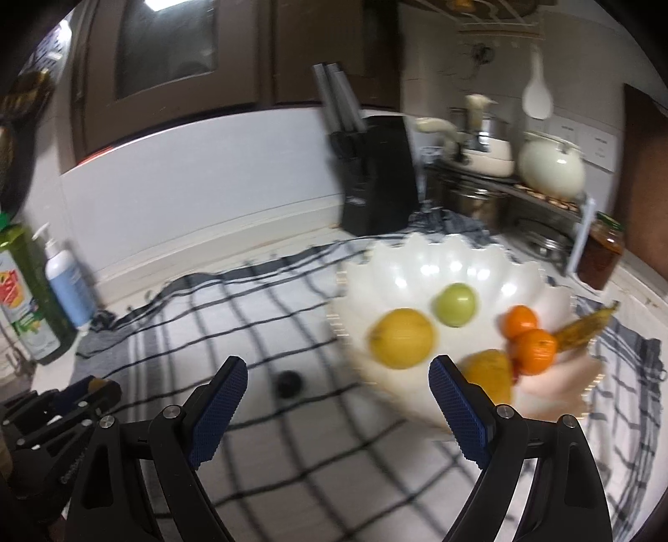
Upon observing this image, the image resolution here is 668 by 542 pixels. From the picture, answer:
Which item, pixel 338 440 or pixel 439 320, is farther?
pixel 439 320

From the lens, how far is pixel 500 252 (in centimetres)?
30.0

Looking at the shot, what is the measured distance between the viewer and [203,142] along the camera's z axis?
32.4 cm

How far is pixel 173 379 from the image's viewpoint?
0.724 ft

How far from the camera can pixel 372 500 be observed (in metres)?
0.135

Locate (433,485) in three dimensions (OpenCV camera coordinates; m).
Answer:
(0.072, 0.149, 0.139)

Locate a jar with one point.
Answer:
(601,256)

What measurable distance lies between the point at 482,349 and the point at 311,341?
18.6cm

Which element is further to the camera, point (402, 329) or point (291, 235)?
point (291, 235)

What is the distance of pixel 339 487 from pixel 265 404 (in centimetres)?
9.9

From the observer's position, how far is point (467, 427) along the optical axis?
69 mm

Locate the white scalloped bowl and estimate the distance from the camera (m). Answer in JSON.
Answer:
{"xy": [434, 259], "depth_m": 0.321}

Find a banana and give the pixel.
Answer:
(585,327)

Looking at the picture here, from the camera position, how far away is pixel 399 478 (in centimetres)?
14.8

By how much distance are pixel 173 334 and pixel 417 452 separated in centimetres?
30.2

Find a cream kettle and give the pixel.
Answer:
[551,168]

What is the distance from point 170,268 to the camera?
0.377 meters

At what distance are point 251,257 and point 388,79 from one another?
0.566 m

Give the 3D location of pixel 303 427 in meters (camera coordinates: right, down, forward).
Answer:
(-0.028, 0.117, 0.189)

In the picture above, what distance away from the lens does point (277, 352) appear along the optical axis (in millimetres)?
259

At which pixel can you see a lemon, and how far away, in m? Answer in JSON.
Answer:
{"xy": [402, 343], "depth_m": 0.196}

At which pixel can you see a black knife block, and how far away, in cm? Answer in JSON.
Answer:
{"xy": [376, 175], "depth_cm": 40.2}
